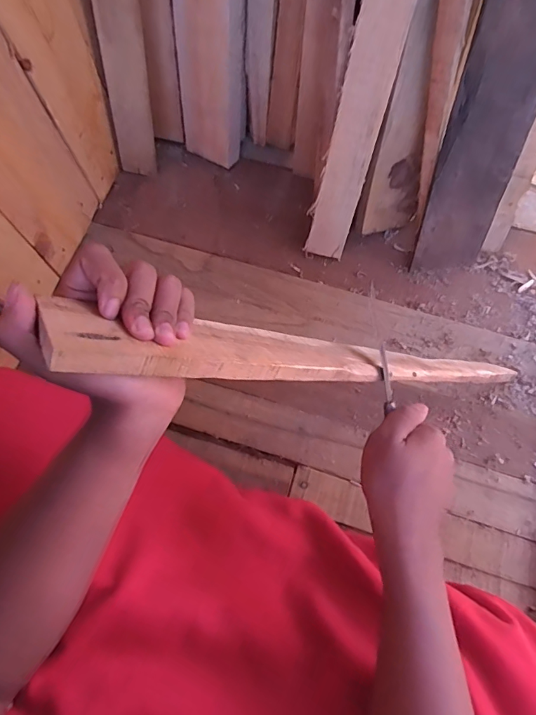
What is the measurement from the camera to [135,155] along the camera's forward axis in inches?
28.70

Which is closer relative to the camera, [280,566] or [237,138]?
[280,566]

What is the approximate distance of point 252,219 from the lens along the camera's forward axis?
0.729 m

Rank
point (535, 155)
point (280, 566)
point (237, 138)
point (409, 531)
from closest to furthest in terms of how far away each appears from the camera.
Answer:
point (409, 531)
point (280, 566)
point (535, 155)
point (237, 138)

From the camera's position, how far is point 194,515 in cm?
47.7

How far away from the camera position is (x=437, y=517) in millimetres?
371

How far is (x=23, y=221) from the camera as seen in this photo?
582 mm

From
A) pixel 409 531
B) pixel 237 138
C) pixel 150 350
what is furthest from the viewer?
pixel 237 138

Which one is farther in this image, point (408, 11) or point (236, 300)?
point (236, 300)

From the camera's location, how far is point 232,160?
772 millimetres

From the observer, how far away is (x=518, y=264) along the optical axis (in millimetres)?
703

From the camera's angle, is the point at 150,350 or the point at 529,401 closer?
the point at 150,350

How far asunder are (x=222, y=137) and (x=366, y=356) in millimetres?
490

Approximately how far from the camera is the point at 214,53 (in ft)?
2.040

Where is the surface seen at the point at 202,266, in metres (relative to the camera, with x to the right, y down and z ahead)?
(-0.100, -0.140, 0.691)

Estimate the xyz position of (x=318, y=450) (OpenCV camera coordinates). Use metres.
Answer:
(0.067, 0.123, 0.597)

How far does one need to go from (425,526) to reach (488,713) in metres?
0.162

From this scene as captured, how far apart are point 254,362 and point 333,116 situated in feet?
1.385

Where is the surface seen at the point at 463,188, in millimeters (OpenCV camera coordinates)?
(249, -215, 575)

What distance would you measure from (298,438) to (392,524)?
24.6 centimetres

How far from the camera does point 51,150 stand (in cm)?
60.7

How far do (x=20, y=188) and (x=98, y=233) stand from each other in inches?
6.28

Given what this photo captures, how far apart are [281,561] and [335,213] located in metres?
0.465
